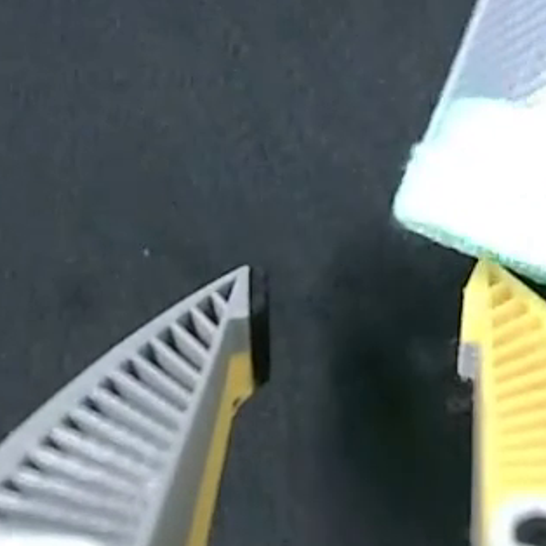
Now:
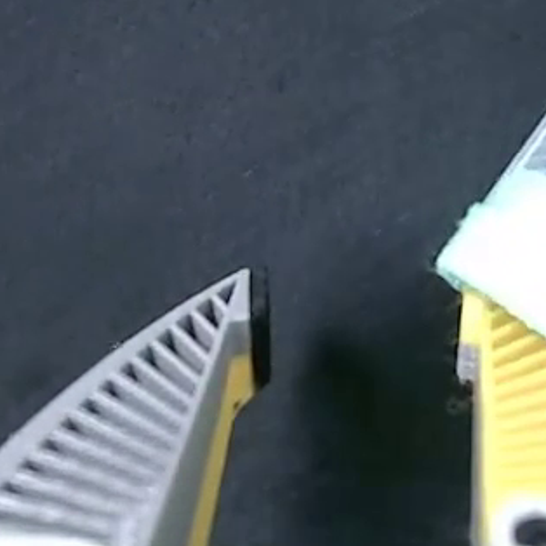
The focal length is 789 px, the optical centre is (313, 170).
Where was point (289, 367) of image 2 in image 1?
[324, 244]
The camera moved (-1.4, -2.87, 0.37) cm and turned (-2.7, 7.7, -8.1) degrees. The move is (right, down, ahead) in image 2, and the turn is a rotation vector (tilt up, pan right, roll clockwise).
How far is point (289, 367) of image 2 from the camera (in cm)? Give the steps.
In image 1: (324, 244)
Lens distortion: small
With the camera's turn undone = (324, 244) rotated by (2.7, -7.7, 8.1) degrees = (210, 200)
Disparity in y = 200 − 367 = -167 px
Pixels from centre = 200 − 170 = 30 px
Depth = (focal length × move down − pixels from centre × move ahead) ÷ disparity = (789 × (-2.87) − 30 × 0.37) ÷ (-167) = (-2264.43 − 11.1) ÷ (-167) = -2275.53 ÷ (-167) = 13.6 cm
